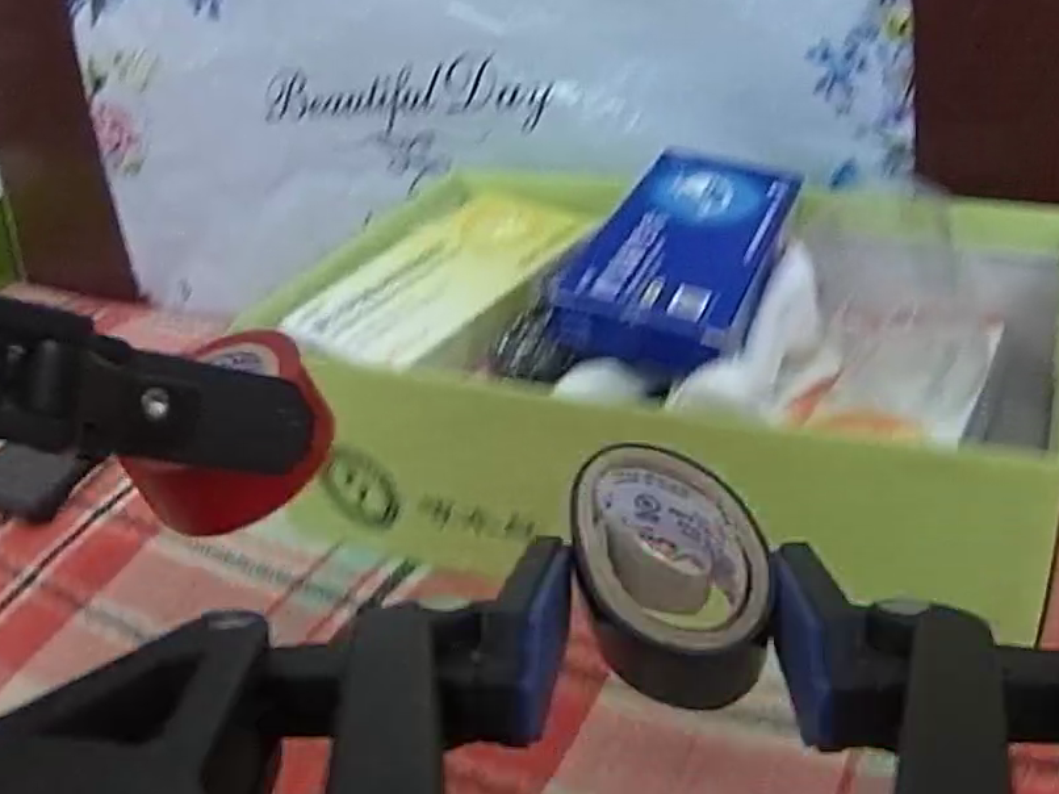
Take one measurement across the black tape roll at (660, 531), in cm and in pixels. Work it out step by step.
Actual size ≈ 2.6 cm
Edges: (582, 589), (769, 562)
Size in the image = √((769 − 582)² + (589 − 562)²) = 189 px
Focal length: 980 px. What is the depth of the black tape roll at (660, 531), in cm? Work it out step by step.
Depth = focal length × actual size / size in the image = 980 × 2.6 / 189 = 13.5 cm
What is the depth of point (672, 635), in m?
0.12
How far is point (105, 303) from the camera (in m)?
0.60
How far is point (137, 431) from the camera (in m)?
0.13
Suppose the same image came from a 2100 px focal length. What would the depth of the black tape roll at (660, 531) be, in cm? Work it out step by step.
Depth = focal length × actual size / size in the image = 2100 × 2.6 / 189 = 28.9 cm
